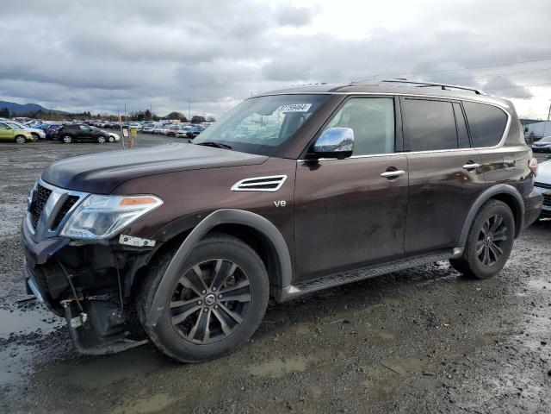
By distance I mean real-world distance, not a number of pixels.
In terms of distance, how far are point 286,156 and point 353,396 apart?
67.1 inches

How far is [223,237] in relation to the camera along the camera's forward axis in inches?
122

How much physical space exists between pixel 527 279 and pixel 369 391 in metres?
3.12

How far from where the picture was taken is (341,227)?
358 centimetres

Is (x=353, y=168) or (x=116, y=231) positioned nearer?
(x=116, y=231)

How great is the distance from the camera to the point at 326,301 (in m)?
4.30

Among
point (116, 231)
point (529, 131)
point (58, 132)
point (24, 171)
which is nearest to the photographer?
point (116, 231)

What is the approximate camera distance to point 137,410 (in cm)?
265

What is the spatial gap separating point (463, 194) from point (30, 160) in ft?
64.7

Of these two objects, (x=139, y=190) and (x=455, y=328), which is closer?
(x=139, y=190)

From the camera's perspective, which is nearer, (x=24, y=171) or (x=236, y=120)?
(x=236, y=120)

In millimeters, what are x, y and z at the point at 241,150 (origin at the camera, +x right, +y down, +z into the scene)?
(-274, -454, 3656)

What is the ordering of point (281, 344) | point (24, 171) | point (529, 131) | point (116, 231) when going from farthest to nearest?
1. point (529, 131)
2. point (24, 171)
3. point (281, 344)
4. point (116, 231)

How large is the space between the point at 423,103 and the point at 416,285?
189cm

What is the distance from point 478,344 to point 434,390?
843 mm

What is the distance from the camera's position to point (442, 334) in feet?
12.1

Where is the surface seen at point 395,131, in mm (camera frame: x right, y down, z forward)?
(1070, -671, 4043)

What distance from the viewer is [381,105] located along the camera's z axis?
13.2 ft

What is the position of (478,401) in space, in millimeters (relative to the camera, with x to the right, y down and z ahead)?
(1251, 1198, 2801)

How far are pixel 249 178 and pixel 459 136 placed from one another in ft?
8.17

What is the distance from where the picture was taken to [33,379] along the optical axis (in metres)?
2.93

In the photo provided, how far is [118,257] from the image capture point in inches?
109

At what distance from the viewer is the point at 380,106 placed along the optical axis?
4016 mm
